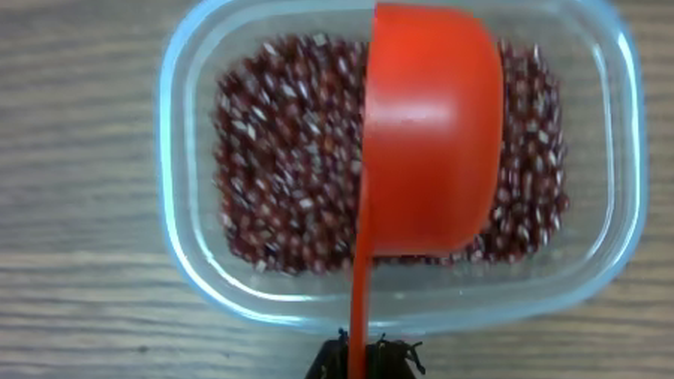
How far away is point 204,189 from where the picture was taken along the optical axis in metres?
0.168

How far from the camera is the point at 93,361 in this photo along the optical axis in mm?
230

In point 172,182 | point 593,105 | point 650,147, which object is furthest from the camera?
point 650,147

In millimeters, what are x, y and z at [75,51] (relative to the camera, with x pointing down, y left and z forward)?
(-63, 120, 232)

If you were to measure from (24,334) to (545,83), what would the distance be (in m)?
0.253

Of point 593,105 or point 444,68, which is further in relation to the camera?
point 593,105

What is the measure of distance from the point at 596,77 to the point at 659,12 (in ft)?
0.285

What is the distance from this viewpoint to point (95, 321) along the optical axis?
0.756 feet

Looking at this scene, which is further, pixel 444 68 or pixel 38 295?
pixel 38 295

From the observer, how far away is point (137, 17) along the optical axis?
0.231m

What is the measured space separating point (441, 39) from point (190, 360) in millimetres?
191

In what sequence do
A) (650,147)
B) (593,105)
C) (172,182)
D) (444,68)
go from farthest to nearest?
(650,147) > (593,105) > (172,182) > (444,68)

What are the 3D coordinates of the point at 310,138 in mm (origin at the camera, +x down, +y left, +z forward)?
(-20, 10, 190)

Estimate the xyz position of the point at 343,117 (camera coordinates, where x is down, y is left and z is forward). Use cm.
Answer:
(-2.8, -0.3, 19.1)

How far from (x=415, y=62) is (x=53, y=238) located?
0.202 metres

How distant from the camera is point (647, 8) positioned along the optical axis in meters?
0.224

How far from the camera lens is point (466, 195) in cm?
10.1

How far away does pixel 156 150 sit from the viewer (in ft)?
0.755

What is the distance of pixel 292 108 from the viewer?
0.617 ft

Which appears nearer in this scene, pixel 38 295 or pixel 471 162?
pixel 471 162

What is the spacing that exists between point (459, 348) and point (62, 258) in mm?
188

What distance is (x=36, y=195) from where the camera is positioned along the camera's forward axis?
0.760 ft

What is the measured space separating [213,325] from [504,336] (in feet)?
0.445
